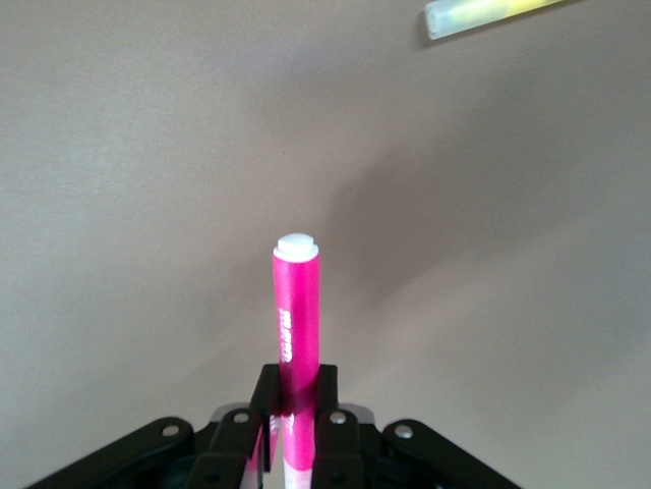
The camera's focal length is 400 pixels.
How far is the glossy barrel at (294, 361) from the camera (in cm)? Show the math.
True size ≈ 1.4 cm
Edges: (279, 361), (318, 361)
Size in pixels = 318 - 279 = 39 px
Depth = focal length × true size / size in pixels = 400 × 1.4 / 39 = 14.4 cm
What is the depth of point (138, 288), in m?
0.218
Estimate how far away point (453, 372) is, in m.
0.260
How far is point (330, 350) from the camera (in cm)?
24.4
